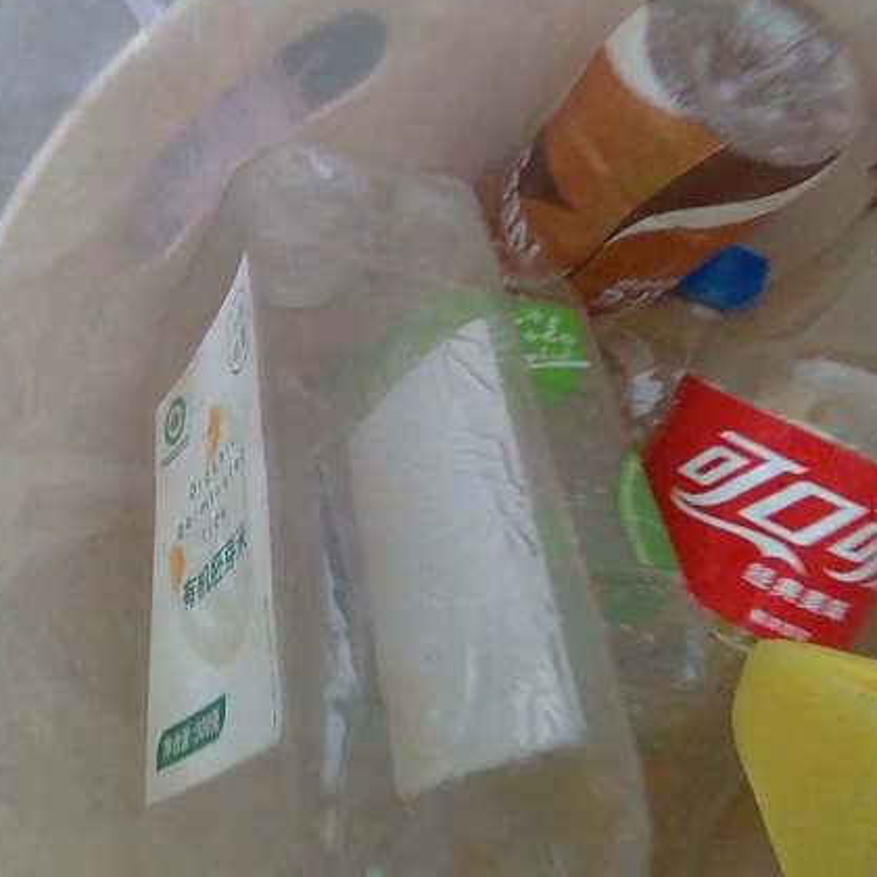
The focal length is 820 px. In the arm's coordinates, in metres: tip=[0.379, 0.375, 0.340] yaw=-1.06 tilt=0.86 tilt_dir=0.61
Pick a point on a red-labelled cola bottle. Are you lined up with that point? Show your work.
Red-labelled cola bottle: at (790, 523)
Where the gripper would land if lowered straight down: (360, 685)
Offset right in the image ≈ 0.090 m
Offset up in the image ≈ 0.033 m
Image right, in the arm's axes = (cos(yaw), sin(yaw)) = (cos(-1.06), sin(-1.06)) = (0.489, -0.872)
Image up, in the arm's axes = (-sin(yaw), cos(yaw)) = (0.872, 0.489)
Move = offset right · image right + offset up · image up = 0.090 · (0.489, -0.872) + 0.033 · (0.872, 0.489) = (0.073, -0.062) m
Target = tip + move = (0.379, 0.375) + (0.073, -0.062) = (0.452, 0.313) m
Distance to move = √(0.073² + (-0.062)²) = 0.096 m
Lined up (within 0.02 m)? 0.096 ≥ 0.02, so no
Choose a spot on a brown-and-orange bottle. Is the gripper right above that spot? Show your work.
Brown-and-orange bottle: at (675, 147)
Where the gripper would land if lowered straight down: (360, 685)
Offset right in the image ≈ 0.071 m
Offset up in the image ≈ 0.110 m
Image right, in the arm's axes = (cos(yaw), sin(yaw)) = (cos(-1.06), sin(-1.06)) = (0.489, -0.872)
Image up, in the arm's axes = (-sin(yaw), cos(yaw)) = (0.872, 0.489)
Move = offset right · image right + offset up · image up = 0.071 · (0.489, -0.872) + 0.110 · (0.872, 0.489) = (0.131, -0.008) m
Target = tip + move = (0.379, 0.375) + (0.131, -0.008) = (0.510, 0.367) m
Distance to move = √(0.131² + (-0.008)²) = 0.131 m
Lined up (within 0.02 m)? 0.131 ≥ 0.02, so no
